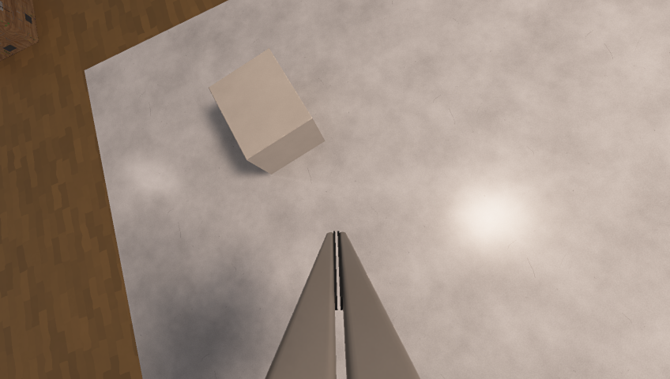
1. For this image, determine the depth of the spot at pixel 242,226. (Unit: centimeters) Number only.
32.3
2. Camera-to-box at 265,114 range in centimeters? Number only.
27.0
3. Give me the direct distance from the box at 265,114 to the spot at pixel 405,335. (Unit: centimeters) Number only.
26.4
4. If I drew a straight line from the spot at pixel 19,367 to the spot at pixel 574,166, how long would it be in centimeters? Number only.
214.5
